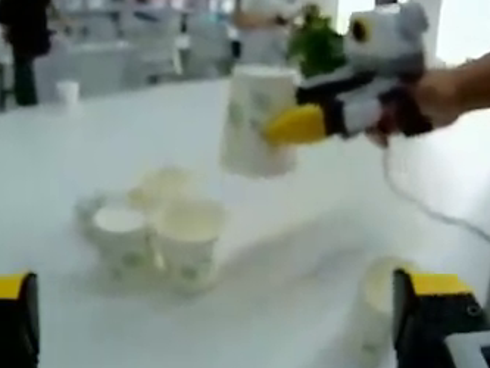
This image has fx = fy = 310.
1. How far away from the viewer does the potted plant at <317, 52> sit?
That's 0.863 meters.
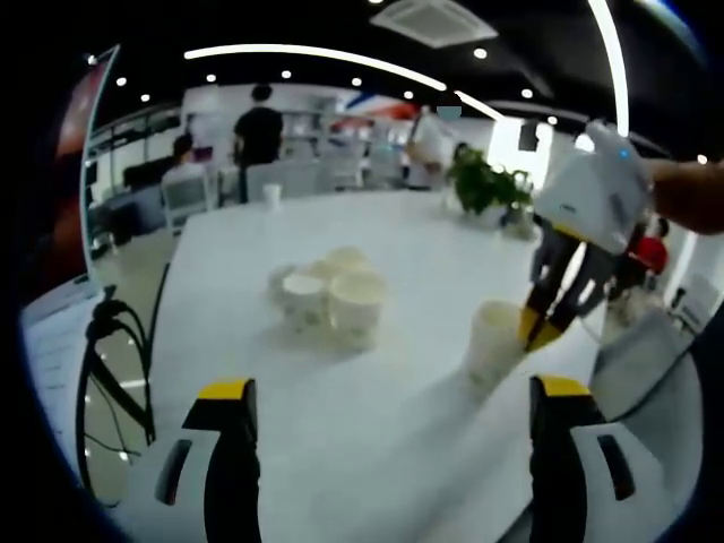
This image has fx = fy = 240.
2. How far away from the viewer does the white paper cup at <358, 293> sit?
That's 0.280 meters.
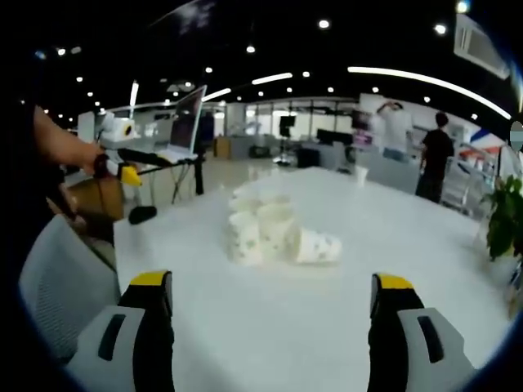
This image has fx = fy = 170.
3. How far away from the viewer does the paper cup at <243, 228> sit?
That's 0.290 meters.
